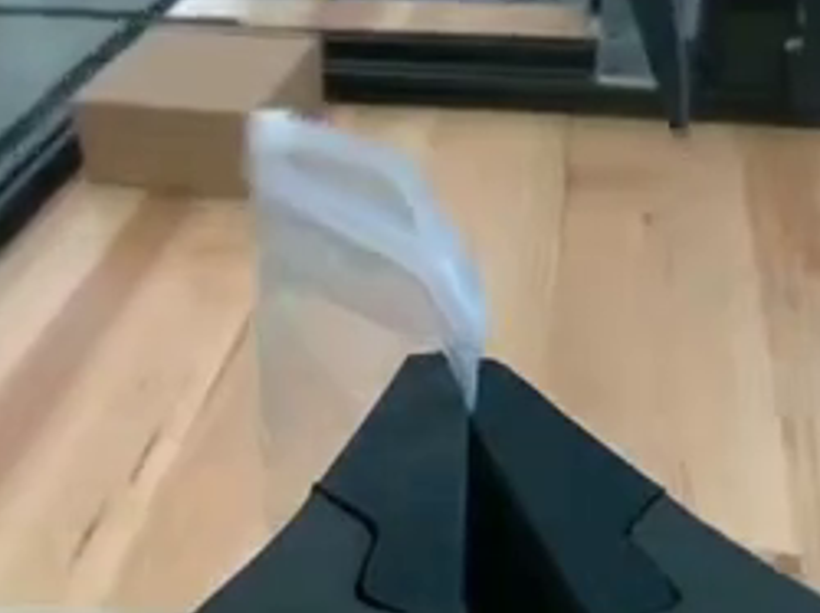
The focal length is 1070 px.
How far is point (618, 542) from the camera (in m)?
0.067
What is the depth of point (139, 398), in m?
0.425
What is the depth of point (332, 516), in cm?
7.0
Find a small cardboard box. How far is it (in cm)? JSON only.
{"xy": [168, 99], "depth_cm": 54.9}
